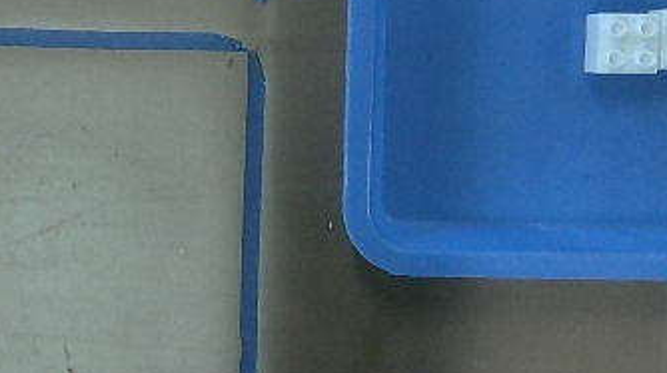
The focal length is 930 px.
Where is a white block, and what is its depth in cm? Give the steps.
Position in the image: (620, 40)
Opposite edges: (586, 43), (658, 43)
Span in the image = 658 − 586 = 72 px
Actual span ≈ 3.6 cm
Depth = focal length × actual span / span in the image = 930 × 3.6 / 72 = 46.5 cm
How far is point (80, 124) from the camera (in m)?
0.53
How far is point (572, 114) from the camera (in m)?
0.52
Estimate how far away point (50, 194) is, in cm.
52.9
